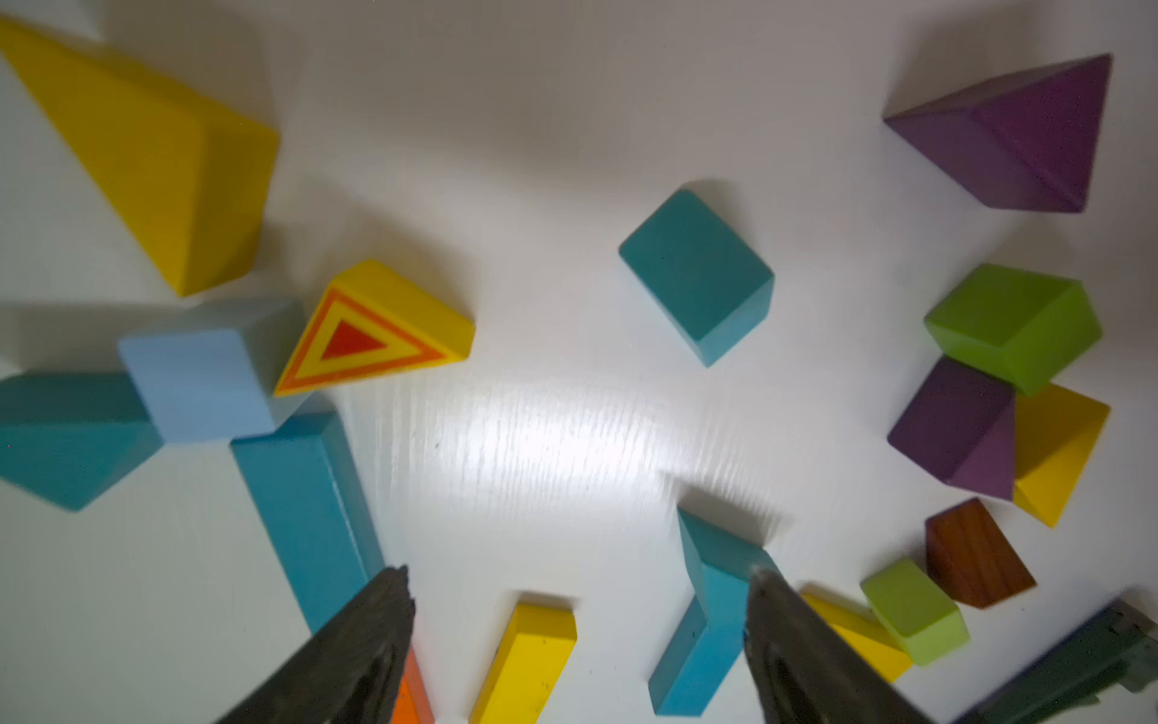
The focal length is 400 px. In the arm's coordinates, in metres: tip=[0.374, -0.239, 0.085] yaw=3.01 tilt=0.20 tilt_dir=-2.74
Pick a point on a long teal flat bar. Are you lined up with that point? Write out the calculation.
Long teal flat bar: at (300, 514)
Spot straight below the gripper: (548, 428)
Gap right in the image ≈ -0.090 m
Gap up in the image ≈ -0.017 m
Image right, in the arm's axes = (cos(yaw), sin(yaw)) = (cos(3.01), sin(3.01)) = (-0.991, 0.131)
Image up, in the arm's axes = (-sin(yaw), cos(yaw)) = (-0.131, -0.991)
Move = gap right × image right + gap up × image up = -0.090 × (-0.991, 0.131) + (-0.017) × (-0.131, -0.991) = (0.091, 0.005) m
New position = tip + move = (0.374, -0.239) + (0.091, 0.005) = (0.465, -0.234) m
Length of the move = √(0.091² + 0.005²) = 0.091 m
Lined up (within 0.02 m)? 0.091 ≥ 0.02, so no
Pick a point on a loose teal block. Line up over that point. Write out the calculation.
Loose teal block: at (695, 276)
Spot straight below the gripper: (548, 428)
Gap right in the image ≈ 0.043 m
Gap up in the image ≈ 0.060 m
Image right, in the arm's axes = (cos(yaw), sin(yaw)) = (cos(3.01), sin(3.01)) = (-0.991, 0.131)
Image up, in the arm's axes = (-sin(yaw), cos(yaw)) = (-0.131, -0.991)
Move = gap right × image right + gap up × image up = 0.043 × (-0.991, 0.131) + 0.060 × (-0.131, -0.991) = (-0.050, -0.054) m
New position = tip + move = (0.374, -0.239) + (-0.050, -0.054) = (0.324, -0.293) m
Length of the move = √((-0.050)² + (-0.054)²) = 0.074 m
Lined up before moving (within 0.02 m)? 0.074 ≥ 0.02, so no
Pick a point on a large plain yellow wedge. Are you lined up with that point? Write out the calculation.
Large plain yellow wedge: at (158, 158)
Spot straight below the gripper: (548, 428)
Gap right in the image ≈ -0.086 m
Gap up in the image ≈ 0.089 m
Image right, in the arm's axes = (cos(yaw), sin(yaw)) = (cos(3.01), sin(3.01)) = (-0.991, 0.131)
Image up, in the arm's axes = (-sin(yaw), cos(yaw)) = (-0.131, -0.991)
Move = gap right × image right + gap up × image up = -0.086 × (-0.991, 0.131) + 0.089 × (-0.131, -0.991) = (0.074, -0.099) m
New position = tip + move = (0.374, -0.239) + (0.074, -0.099) = (0.448, -0.338) m
Length of the move = √(0.074² + (-0.099)²) = 0.124 m
Lined up (within 0.02 m)? 0.124 ≥ 0.02, so no
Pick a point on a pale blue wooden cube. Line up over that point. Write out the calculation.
Pale blue wooden cube: at (194, 375)
Spot straight below the gripper: (548, 428)
Gap right in the image ≈ -0.094 m
Gap up in the image ≈ 0.041 m
Image right, in the arm's axes = (cos(yaw), sin(yaw)) = (cos(3.01), sin(3.01)) = (-0.991, 0.131)
Image up, in the arm's axes = (-sin(yaw), cos(yaw)) = (-0.131, -0.991)
Move = gap right × image right + gap up × image up = -0.094 × (-0.991, 0.131) + 0.041 × (-0.131, -0.991) = (0.088, -0.053) m
New position = tip + move = (0.374, -0.239) + (0.088, -0.053) = (0.462, -0.292) m
Length of the move = √(0.088² + (-0.053)²) = 0.103 m
Lined up before moving (within 0.02 m)? 0.103 ≥ 0.02, so no
